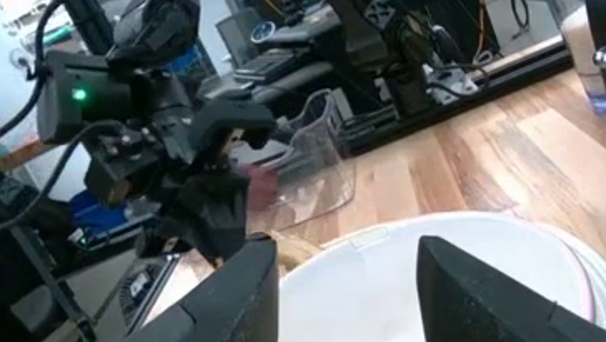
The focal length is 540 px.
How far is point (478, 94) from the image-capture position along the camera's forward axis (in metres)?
0.774

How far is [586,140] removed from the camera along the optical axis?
21.08 inches

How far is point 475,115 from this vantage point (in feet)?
2.466

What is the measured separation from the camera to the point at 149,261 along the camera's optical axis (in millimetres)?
736

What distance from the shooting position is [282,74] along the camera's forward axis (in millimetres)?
1351

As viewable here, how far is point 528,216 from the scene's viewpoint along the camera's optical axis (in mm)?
460

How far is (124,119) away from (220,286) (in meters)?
0.412

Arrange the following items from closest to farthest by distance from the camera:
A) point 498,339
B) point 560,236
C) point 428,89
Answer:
point 498,339, point 560,236, point 428,89

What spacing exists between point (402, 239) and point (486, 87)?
0.514 m

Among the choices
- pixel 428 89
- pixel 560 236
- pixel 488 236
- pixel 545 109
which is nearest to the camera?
pixel 488 236

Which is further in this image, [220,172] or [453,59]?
[453,59]

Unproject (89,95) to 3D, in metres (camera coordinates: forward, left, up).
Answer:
(0.439, 0.176, 0.061)

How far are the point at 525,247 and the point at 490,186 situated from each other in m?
0.280

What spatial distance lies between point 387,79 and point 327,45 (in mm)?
506

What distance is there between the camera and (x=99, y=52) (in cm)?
79.4

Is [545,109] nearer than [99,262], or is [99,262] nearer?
[545,109]

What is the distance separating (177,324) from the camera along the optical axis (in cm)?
6.8

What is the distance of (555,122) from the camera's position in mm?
613

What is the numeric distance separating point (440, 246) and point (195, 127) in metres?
0.322

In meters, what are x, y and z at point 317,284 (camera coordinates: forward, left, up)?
(0.330, -0.009, -0.069)

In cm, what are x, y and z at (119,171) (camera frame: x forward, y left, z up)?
(41.0, 14.1, 0.0)

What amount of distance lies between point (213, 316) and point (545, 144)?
56.8 centimetres

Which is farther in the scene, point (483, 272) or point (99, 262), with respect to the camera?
point (99, 262)
